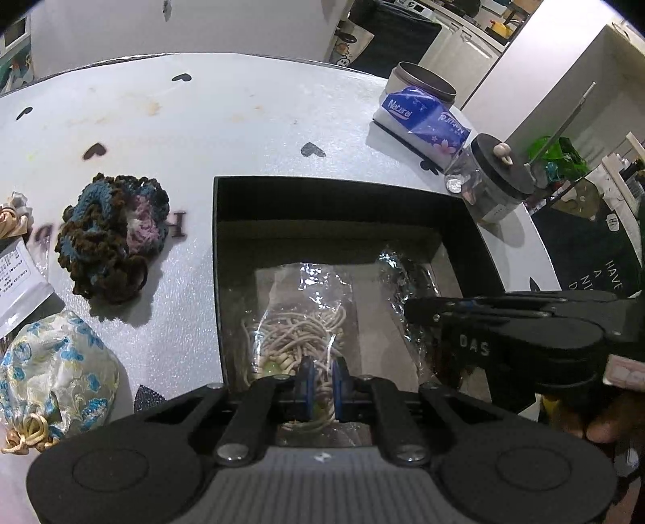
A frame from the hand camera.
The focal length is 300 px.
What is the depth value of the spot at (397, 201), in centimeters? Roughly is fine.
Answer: It's about 22cm away.
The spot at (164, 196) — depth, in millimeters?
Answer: 184mm.
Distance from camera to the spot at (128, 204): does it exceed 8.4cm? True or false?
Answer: true
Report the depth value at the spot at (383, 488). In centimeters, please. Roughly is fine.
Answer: Estimated at 5cm.
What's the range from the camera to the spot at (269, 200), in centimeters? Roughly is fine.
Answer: Approximately 19cm.
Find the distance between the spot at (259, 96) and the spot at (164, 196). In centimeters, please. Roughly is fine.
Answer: Approximately 22cm.
